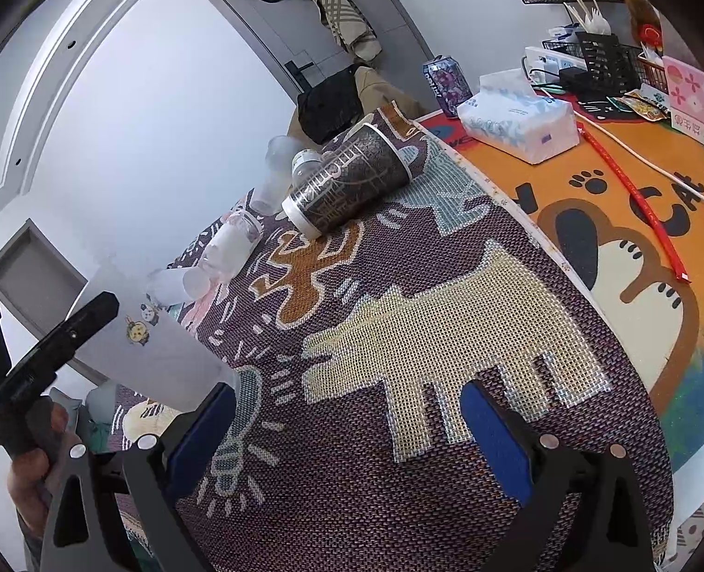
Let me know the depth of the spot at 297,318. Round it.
Approximately 0.26 m

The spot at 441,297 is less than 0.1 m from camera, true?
No

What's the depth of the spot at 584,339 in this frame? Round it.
Approximately 0.11 m

